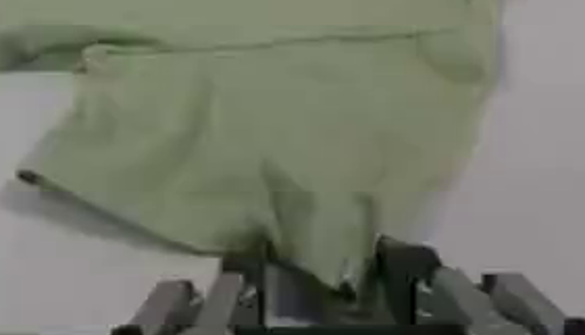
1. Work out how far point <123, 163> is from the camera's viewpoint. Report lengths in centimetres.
26.9 cm from the camera.
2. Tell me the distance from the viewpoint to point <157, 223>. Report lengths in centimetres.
Close to 25.0 cm.
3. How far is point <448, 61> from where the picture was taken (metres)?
It's roughly 0.333 m from the lens.
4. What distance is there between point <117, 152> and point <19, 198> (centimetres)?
Looks like 4.1 cm.
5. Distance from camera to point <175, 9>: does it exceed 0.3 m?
Yes
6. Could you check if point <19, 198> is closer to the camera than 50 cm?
Yes
